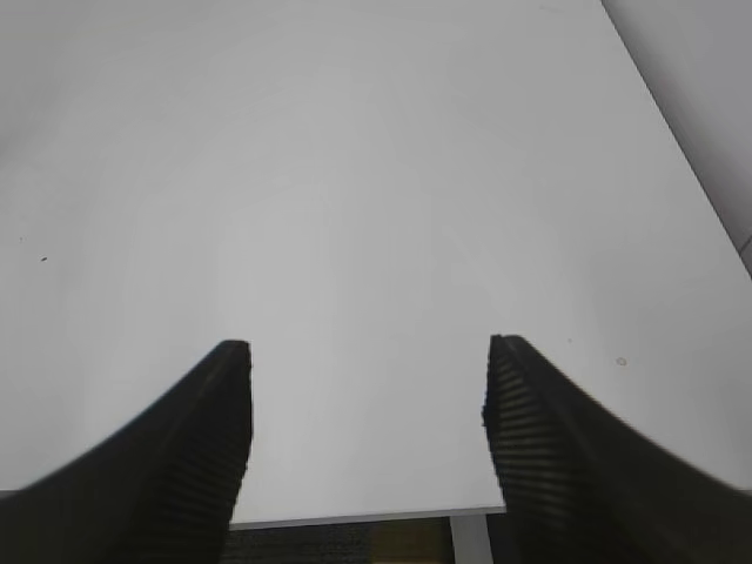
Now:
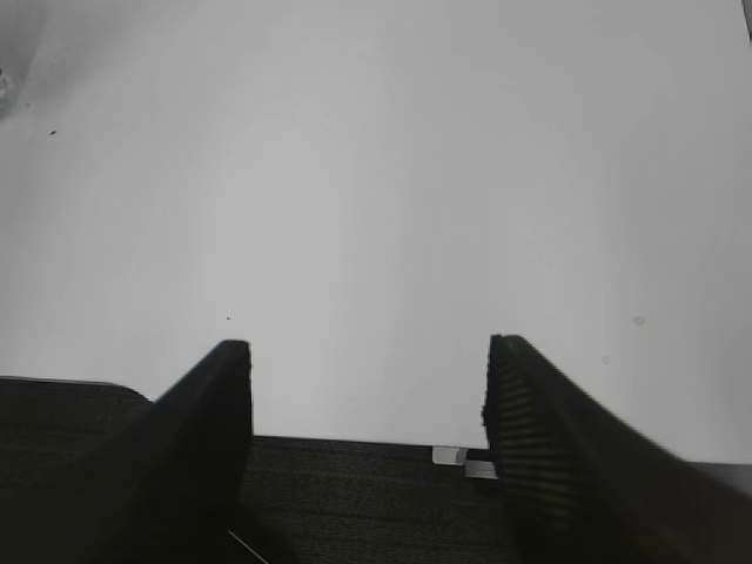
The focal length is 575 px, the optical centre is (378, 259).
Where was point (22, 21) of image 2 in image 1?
[14, 166]
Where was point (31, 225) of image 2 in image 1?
[16, 338]
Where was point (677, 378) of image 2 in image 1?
[673, 407]
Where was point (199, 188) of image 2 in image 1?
[181, 286]
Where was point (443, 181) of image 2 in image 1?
[412, 254]
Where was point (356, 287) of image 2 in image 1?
[341, 357]
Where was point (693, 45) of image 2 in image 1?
[614, 122]
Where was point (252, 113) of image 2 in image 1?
[228, 217]
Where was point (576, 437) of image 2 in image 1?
on the gripper
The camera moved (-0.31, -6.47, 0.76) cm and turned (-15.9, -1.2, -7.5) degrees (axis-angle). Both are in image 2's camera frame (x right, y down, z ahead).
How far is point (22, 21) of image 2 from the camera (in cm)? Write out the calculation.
Same point in image 1: (14, 166)
Lens distortion: small
Corrected for the turn = (14, 166) rotated by (15.9, 1.2, 7.5) degrees = (22, -60)
Disparity in y = -60 − 21 = -81 px
Pixels from centre = -60 − 259 = -319 px
Depth = (focal length × move down − pixels from centre × move ahead) ÷ disparity = (575 × (-6.47) − (-319) × 0.76) ÷ (-81) = (-3720.25 − (-242.44)) ÷ (-81) = -3477.81 ÷ (-81) = 42.9 cm
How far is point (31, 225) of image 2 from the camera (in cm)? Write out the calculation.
Same point in image 1: (16, 338)
Lens distortion: small
Corrected for the turn = (16, 338) rotated by (15.9, 1.2, 7.5) degrees = (32, 130)
Disparity in y = 130 − 225 = -95 px
Pixels from centre = 130 − 259 = -129 px
Depth = (focal length × move down − pixels from centre × move ahead) ÷ disparity = (575 × (-6.47) − (-129) × 0.76) ÷ (-95) = (-3720.25 − (-98.04)) ÷ (-95) = -3622.21 ÷ (-95) = 38.1 cm
